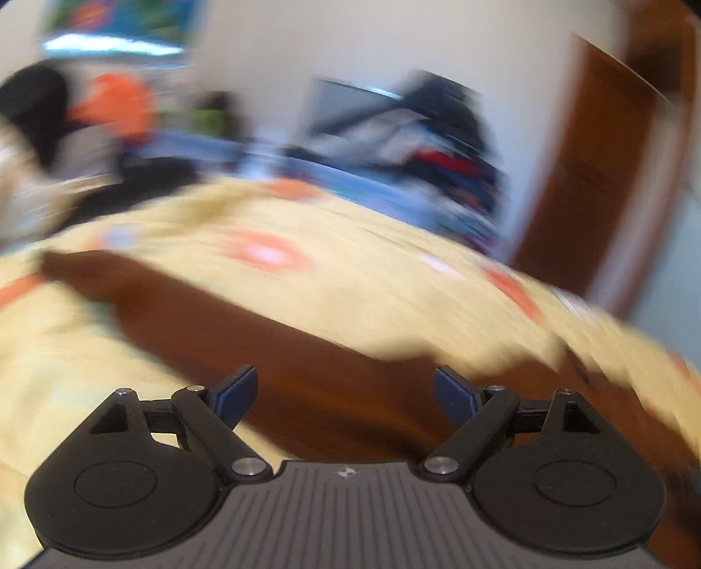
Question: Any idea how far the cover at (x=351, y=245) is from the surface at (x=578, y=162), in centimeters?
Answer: A straight line from the cover at (x=351, y=245) to the surface at (x=578, y=162) would be 234 cm long.

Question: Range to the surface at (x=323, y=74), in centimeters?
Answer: The camera is separated from the surface at (x=323, y=74) by 205 cm.

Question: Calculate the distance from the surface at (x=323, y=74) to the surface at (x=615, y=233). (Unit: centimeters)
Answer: A string stretched from the surface at (x=323, y=74) to the surface at (x=615, y=233) would measure 258 cm.

